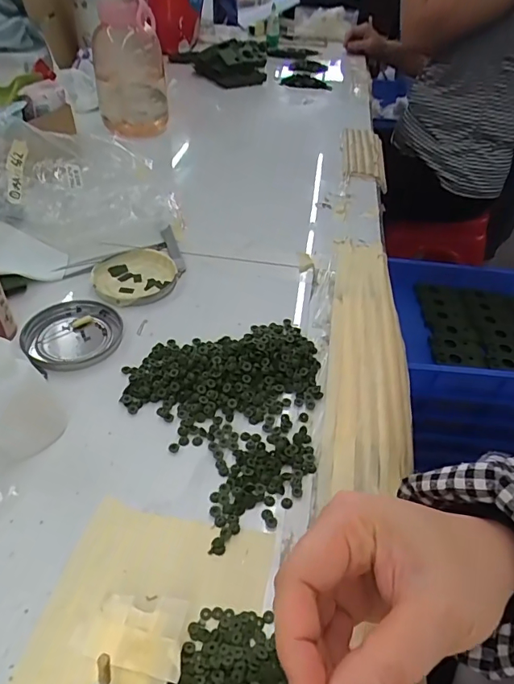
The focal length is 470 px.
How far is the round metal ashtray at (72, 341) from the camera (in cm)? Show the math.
Endpoints: (23, 351), (121, 318)
Real span ≈ 8.8 cm
Span in pixels = √((121 − 23)² + (351 − 318)²) = 103 px
Depth = focal length × real span / span in pixels = 470 × 8.8 / 103 = 40.2 cm
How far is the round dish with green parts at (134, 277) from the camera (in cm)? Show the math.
Endpoints: (95, 290), (175, 265)
Real span ≈ 8.3 cm
Span in pixels = √((175 − 95)² + (290 − 265)²) = 84 px
Depth = focal length × real span / span in pixels = 470 × 8.3 / 84 = 46.4 cm
